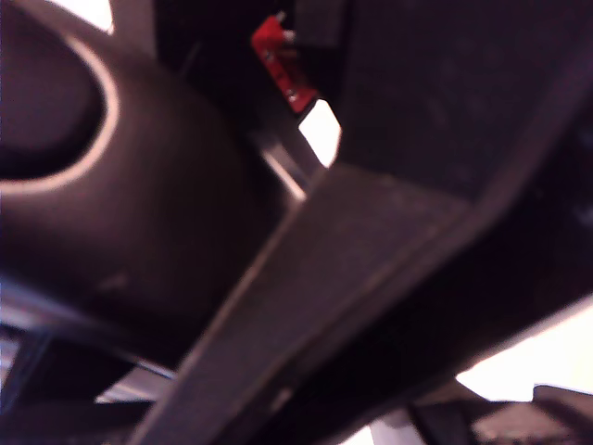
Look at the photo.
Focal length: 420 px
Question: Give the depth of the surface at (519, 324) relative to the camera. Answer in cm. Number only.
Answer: 6.3

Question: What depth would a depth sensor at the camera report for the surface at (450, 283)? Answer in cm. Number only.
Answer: 6.3

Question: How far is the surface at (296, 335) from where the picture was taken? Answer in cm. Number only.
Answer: 5.4

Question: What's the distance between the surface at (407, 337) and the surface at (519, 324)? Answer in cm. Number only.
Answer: 1.7

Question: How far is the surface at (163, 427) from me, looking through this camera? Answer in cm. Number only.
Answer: 5.5

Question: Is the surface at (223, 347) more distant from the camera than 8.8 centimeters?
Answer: nope

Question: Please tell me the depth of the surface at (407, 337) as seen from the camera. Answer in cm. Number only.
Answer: 6.5

